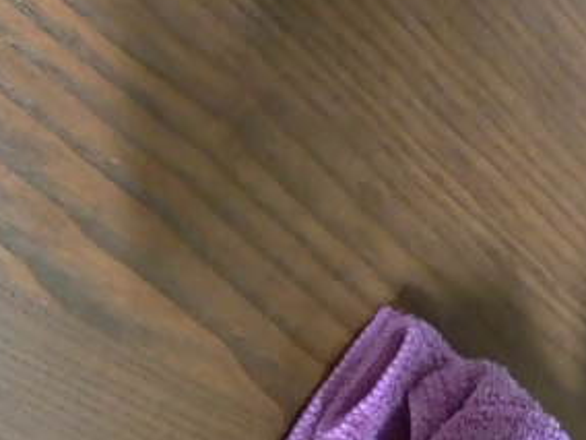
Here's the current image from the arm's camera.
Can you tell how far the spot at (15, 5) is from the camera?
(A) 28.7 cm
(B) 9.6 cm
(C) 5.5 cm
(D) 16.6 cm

(D)

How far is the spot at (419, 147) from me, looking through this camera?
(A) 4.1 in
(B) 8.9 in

(B)

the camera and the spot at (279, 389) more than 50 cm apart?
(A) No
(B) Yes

(A)

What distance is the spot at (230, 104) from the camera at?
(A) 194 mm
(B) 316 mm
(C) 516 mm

(A)

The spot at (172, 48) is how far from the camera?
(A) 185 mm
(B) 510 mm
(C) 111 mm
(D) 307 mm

(A)

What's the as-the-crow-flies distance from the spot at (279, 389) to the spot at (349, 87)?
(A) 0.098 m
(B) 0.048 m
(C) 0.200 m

(A)

